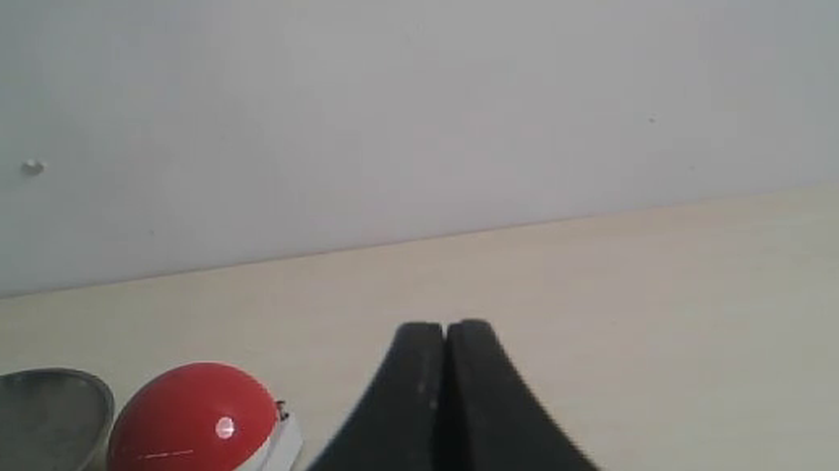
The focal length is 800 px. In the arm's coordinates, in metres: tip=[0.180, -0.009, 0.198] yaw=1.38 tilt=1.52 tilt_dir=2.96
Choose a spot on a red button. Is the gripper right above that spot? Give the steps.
Red button: pixel (203, 416)
Spot straight below the gripper: below the image
Offset right in the image ≈ -0.151 m
Offset up in the image ≈ 0.229 m
Image right, in the arm's axes = (cos(yaw), sin(yaw)) = (cos(1.38), sin(1.38)) = (0.190, 0.982)
Image up, in the arm's axes = (-sin(yaw), cos(yaw)) = (-0.982, 0.190)
Move = offset right × image right + offset up × image up = -0.151 × (0.190, 0.982) + 0.229 × (-0.982, 0.190) = (-0.254, -0.105) m
New position = tip + move = (0.180, -0.009) + (-0.254, -0.105) = (-0.074, -0.114) m
Distance to move = √((-0.254)² + (-0.105)²) = 0.275 m
Lined up (within 0.02 m)? 0.275 ≥ 0.02, so no
